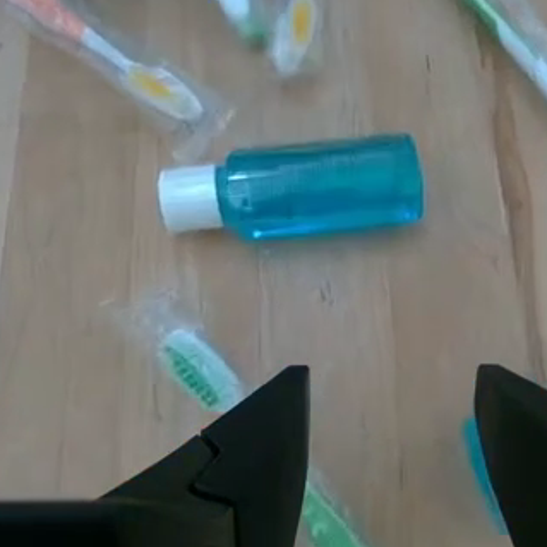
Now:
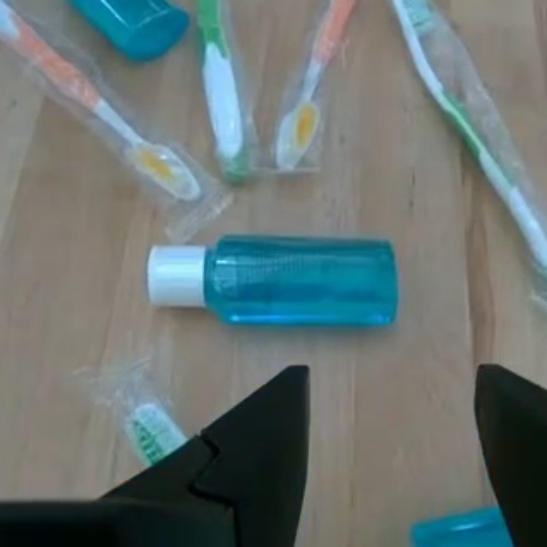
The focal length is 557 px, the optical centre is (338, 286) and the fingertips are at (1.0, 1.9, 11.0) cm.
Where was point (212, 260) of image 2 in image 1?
[223, 178]
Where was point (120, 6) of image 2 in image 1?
out of view
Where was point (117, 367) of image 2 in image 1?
[144, 296]
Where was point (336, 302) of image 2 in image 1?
[360, 205]
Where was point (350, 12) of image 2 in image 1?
out of view
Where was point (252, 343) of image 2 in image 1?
[278, 258]
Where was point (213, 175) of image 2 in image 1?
[212, 90]
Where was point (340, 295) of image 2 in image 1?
[362, 198]
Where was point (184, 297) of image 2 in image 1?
[200, 220]
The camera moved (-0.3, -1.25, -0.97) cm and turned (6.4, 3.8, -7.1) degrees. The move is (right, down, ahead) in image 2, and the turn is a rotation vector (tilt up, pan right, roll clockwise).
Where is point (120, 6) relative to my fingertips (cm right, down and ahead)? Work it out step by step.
Same point in image 1: out of view, so can't triangulate
Depth by eye ~ 24.4 cm
Right of the camera ~ -9.7 cm
Down from the camera ~ -12.4 cm
From the fingertips = (right, down, depth) - fingertips = (-9.7, -12.4, 24.4) - (1.0, 1.9, 11.0) = (-10.7, -14.3, 13.4) cm
Would the fingertips close on that exact spot? no
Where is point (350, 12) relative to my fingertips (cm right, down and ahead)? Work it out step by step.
Same point in image 1: out of view, so can't triangulate
Depth by eye ~ 28.1 cm
Right of the camera = (x - centre x) * depth / focal length = (350 - 338) * 28.1 / 557 = 0.6 cm
Down from the camera = (y - centre y) * depth / focal length = (12 - 286) * 28.1 / 557 = -13.8 cm
From the fingertips = (right, down, depth) - fingertips = (0.6, -13.8, 28.1) - (1.0, 1.9, 11.0) = (-0.4, -15.7, 17.1) cm
Would the fingertips close on that exact spot? no
